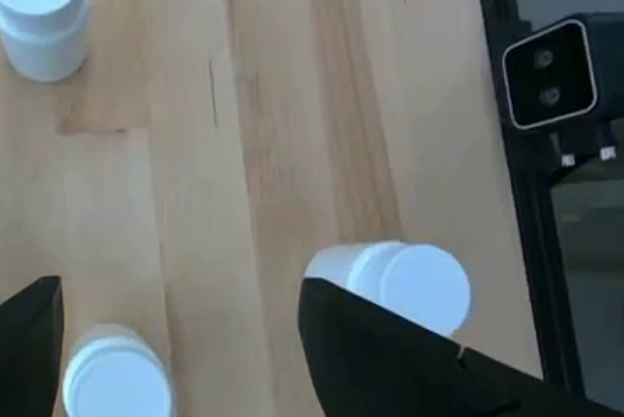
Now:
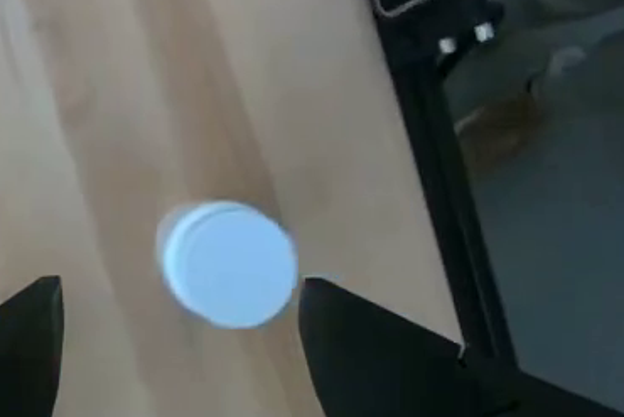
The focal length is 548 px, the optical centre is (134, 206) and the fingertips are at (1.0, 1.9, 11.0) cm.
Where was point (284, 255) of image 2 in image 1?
[461, 285]
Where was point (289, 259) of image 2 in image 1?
[464, 289]
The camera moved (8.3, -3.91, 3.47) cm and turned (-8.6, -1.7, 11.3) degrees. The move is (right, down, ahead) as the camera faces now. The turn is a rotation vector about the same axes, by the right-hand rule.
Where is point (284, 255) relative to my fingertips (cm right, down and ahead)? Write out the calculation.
Same point in image 1: (461, 285)
Lens distortion: small
Corrected for the turn = (461, 285) rotated by (8.6, 1.7, -11.3) degrees = (484, 135)
Parallax in x = 484 - 284 = 200 px
Pixels from centre = 484 - 134 = 350 px
Depth = (focal length × move right - pixels from centre × move ahead) / parallax = (548 × 8.3 - 350 × 3.47) / 200 = (4548.4 - 1214.5) / 200 = 3333.9 / 200 = 16.7 cm
Right of the camera = (x - centre x) × depth / focal length = (284 - 134) × 16.7 / 548 = 4.6 cm
Down from the camera = (y - centre y) × depth / focal length = (255 - 206) × 16.7 / 548 = 1.5 cm
Offset = (right, down, depth) - fingertips = (4.6, 1.5, 16.7) - (1.0, 1.9, 11.0) = (3.6, -0.4, 5.7) cm
Between the fingers? no
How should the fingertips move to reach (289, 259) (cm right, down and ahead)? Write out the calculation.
Same point in image 1: (464, 289)
Lens distortion: small
Corrected for the turn = (464, 289) rotated by (8.6, 1.7, -11.3) degrees = (488, 139)
Parallax in x = 488 - 289 = 199 px
Pixels from centre = 488 - 134 = 354 px
Depth = (focal length × move right - pixels from centre × move ahead) / parallax = (548 × 8.3 - 354 × 3.47) / 199 = (4548.4 - 1228.38) / 199 = 3320.02 / 199 = 16.7 cm
Right of the camera = (x - centre x) × depth / focal length = (289 - 134) × 16.7 / 548 = 4.7 cm
Down from the camera = (y - centre y) × depth / focal length = (259 - 206) × 16.7 / 548 = 1.6 cm
Offset = (right, down, depth) - fingertips = (4.7, 1.6, 16.7) - (1.0, 1.9, 11.0) = (3.7, -0.3, 5.7) cm
Between the fingers? no
